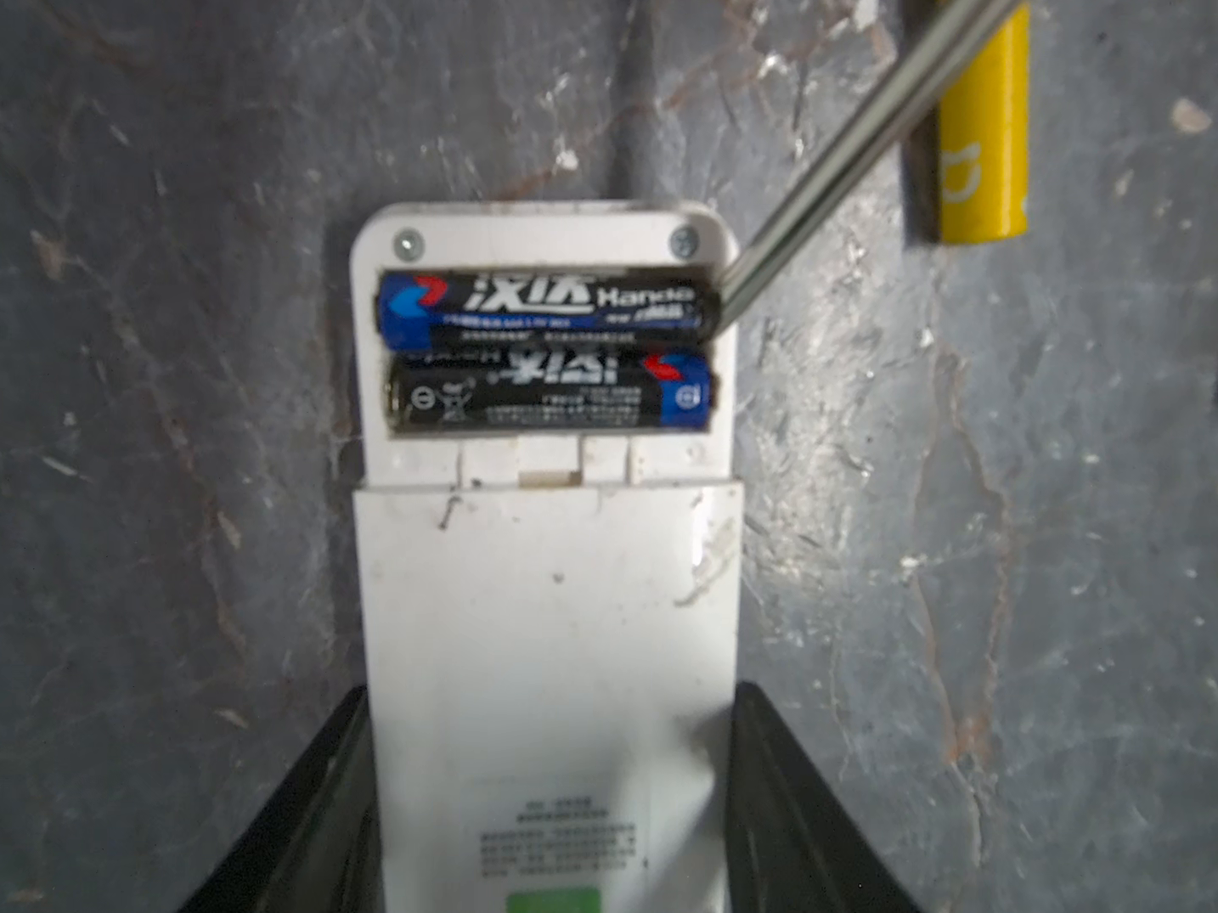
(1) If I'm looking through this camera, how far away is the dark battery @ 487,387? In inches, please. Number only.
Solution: 3.0
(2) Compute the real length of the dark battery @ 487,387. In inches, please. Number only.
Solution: 1.7
